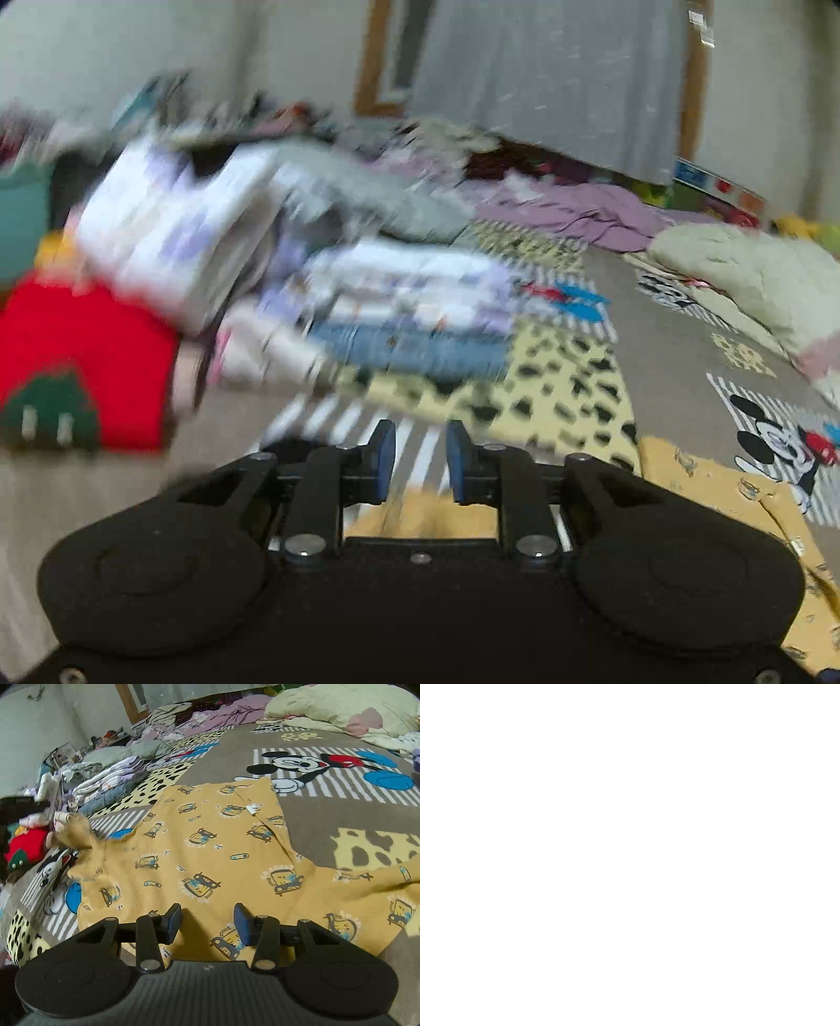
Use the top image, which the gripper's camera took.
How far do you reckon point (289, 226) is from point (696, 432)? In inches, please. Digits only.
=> 20.5
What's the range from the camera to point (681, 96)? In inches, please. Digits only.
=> 45.6
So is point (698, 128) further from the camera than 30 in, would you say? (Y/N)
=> Y
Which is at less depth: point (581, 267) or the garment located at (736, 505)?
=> garment located at (736, 505)
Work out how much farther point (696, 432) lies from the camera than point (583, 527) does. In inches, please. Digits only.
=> 11.8
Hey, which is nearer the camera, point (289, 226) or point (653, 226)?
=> point (289, 226)
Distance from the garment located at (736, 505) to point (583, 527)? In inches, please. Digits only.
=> 14.4
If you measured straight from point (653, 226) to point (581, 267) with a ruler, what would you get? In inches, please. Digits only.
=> 19.7
